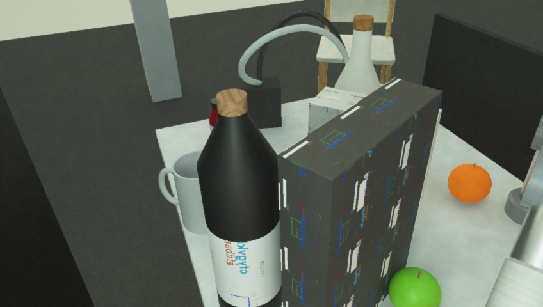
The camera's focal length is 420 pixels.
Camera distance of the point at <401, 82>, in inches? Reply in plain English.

About 18.4 inches from the camera.

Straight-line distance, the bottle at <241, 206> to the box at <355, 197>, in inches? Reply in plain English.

It's about 4.8 inches.

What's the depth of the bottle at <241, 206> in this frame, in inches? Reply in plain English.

Around 17.1 inches.

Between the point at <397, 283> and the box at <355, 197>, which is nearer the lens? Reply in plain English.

The box at <355, 197> is nearer.

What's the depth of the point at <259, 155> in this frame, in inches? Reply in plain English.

The point at <259, 155> sits about 16.7 inches away.

